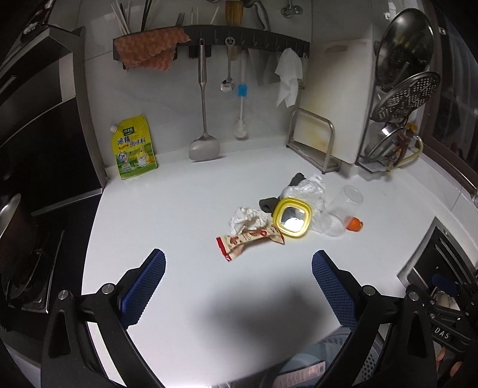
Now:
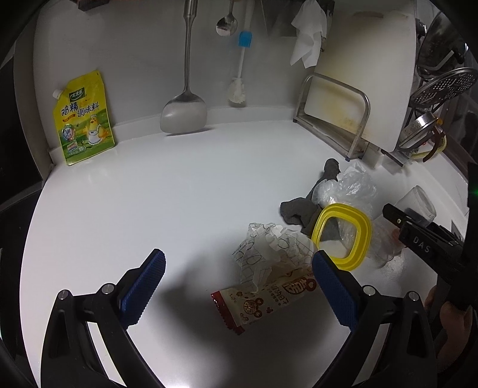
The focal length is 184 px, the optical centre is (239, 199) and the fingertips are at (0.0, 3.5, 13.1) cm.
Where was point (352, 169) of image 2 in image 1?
[312, 179]
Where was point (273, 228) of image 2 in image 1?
[249, 209]
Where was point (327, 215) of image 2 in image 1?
[284, 205]
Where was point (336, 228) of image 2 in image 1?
[291, 213]
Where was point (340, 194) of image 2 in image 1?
[295, 193]
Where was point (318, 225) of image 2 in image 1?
[277, 210]
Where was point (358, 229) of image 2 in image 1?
[305, 213]
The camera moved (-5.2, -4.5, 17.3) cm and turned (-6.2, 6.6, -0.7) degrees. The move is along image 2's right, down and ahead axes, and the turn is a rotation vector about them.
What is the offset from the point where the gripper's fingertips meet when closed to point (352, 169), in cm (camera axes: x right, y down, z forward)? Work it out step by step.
In image 1: (312, 179)
Lens distortion: too large to triangulate
Estimated depth: about 24.9 cm
Right of the camera: about 18.0 cm
Down from the camera: about -4.7 cm
From the fingertips = (right, down, depth) - fingertips = (18.0, -4.7, 24.9) - (0.0, 3.5, 13.1) = (18.0, -8.2, 11.8) cm
Would the fingertips close on that exact spot? no
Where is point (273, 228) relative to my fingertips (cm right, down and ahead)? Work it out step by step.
In image 1: (249, 209)
Lens distortion: small
Corrected for the turn = (249, 209) rotated by (6.2, -6.6, 0.7) degrees = (228, 189)
Disparity in x = 228 - 273 = -45 px
Pixels from centre = 228 - 239 = -11 px
Depth = (focal length * move right - pixels from centre * move ahead) / disparity = (184 * (-5.2) - (-11) * 17.3) / (-45) = (-956.8 - (-190.3)) / (-45) = -766.5 / (-45) = 17.0 cm
Right of the camera = (x - centre x) * depth / focal length = (273 - 239) * 17.0 / 184 = 3.1 cm
Down from the camera = (y - centre y) * depth / focal length = (228 - 199) * 17.0 / 184 = 2.7 cm
From the fingertips = (right, down, depth) - fingertips = (3.1, 2.7, 17.0) - (0.0, 3.5, 13.1) = (3.1, -0.8, 3.9) cm
Would the fingertips close on that exact spot? no
